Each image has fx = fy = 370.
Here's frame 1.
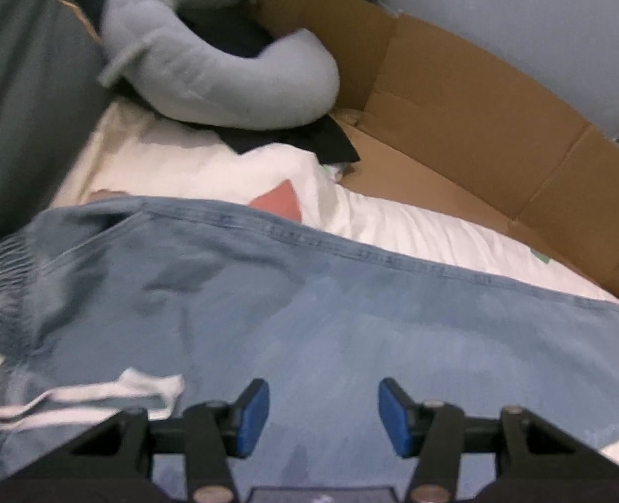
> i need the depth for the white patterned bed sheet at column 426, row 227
The white patterned bed sheet at column 426, row 227 has a depth from the camera of 41.3 cm.
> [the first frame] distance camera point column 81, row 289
The depth of point column 81, row 289 is 28.0 cm.
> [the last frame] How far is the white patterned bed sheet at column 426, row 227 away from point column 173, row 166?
A string stretched from the white patterned bed sheet at column 426, row 227 to point column 173, row 166 would measure 28.2 cm.
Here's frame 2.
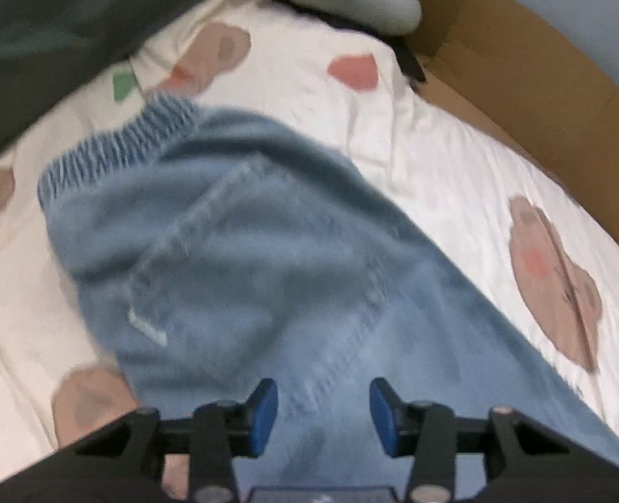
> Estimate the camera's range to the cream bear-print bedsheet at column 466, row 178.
Relative to the camera, the cream bear-print bedsheet at column 466, row 178 sits at a depth of 39.3 cm.
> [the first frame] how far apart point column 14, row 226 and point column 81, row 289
The actual distance between point column 14, row 226 and point column 81, row 289 is close to 11.8 cm.
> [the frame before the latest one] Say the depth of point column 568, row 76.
Looking through the camera, point column 568, row 76 is about 41.3 cm away.
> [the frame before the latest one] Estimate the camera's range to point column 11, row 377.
The depth at point column 11, row 377 is 22.7 cm.
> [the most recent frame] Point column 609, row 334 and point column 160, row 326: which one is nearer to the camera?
Weighing point column 609, row 334 against point column 160, row 326 for camera distance, the nearer is point column 160, row 326.
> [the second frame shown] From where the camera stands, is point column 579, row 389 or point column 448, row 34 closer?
Of point column 579, row 389 and point column 448, row 34, the camera is closer to point column 579, row 389.
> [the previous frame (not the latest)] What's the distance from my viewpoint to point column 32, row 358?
Point column 32, row 358 is at a depth of 24.6 cm.
